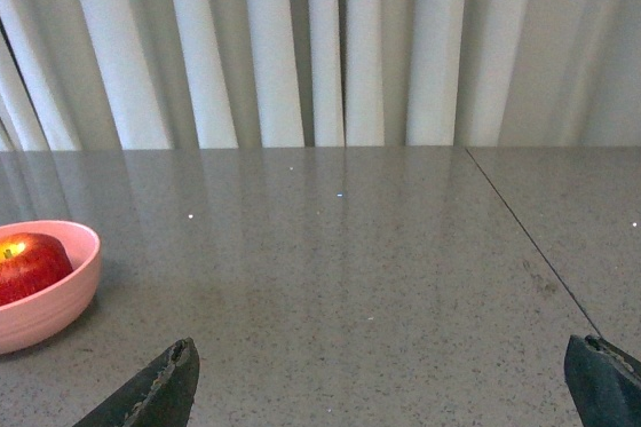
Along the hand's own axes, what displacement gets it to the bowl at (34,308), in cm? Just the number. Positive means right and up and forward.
(-20.1, -11.2, 15.7)

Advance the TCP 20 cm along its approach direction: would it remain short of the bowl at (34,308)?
No.

